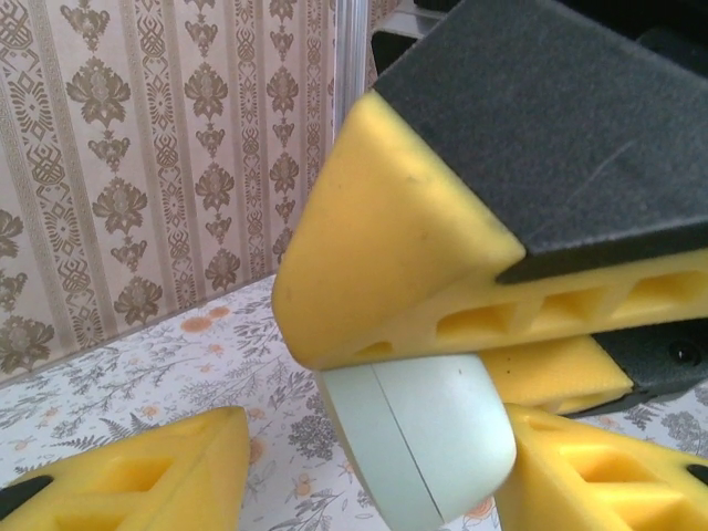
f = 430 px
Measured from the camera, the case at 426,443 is 3 inches away.
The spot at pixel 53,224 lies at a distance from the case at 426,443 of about 22 inches.
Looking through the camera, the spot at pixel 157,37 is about 21 inches away.
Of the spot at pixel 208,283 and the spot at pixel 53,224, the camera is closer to the spot at pixel 53,224.
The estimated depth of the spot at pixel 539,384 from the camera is 4 inches.
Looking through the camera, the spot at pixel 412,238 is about 2 inches away.
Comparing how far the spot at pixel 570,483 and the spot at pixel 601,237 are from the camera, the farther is the spot at pixel 570,483.
